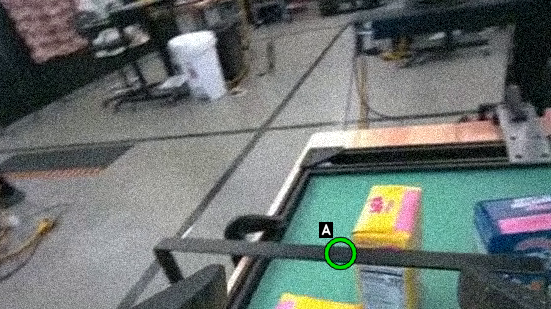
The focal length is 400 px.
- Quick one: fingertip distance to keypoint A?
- 0.083 m
